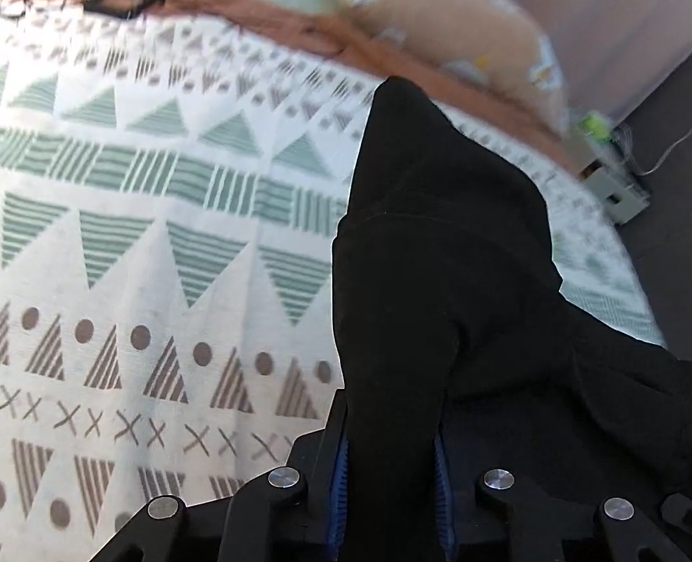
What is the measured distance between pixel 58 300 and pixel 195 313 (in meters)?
0.106

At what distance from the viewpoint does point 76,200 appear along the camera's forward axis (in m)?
0.280

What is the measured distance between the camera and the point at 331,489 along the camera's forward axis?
7.7 centimetres

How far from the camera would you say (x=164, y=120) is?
370mm

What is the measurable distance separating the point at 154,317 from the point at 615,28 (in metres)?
1.802

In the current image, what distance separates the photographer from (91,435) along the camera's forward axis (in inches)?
7.68

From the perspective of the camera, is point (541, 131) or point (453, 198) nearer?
point (453, 198)

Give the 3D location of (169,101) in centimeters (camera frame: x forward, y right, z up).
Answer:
(38.9, -20.3, 20.2)

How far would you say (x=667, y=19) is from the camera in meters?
0.998

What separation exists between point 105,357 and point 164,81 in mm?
343

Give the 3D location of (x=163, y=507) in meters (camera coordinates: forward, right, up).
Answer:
(0.066, -0.039, -0.045)

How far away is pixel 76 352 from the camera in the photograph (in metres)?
0.219

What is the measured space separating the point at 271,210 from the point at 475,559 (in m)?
0.339

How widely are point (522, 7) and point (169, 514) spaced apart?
5.329 ft

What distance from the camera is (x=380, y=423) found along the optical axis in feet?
0.316

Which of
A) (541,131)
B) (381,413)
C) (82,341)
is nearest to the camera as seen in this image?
(381,413)

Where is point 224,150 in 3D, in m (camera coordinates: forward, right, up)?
(0.379, -0.125, 0.132)

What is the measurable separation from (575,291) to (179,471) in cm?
55.1

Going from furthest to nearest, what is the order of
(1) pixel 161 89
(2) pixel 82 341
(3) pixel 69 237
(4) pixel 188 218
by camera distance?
(1) pixel 161 89
(4) pixel 188 218
(3) pixel 69 237
(2) pixel 82 341

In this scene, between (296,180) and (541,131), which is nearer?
(296,180)

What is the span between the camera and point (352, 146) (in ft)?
1.573

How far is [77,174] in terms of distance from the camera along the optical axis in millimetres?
295

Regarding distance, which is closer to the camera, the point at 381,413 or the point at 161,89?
the point at 381,413
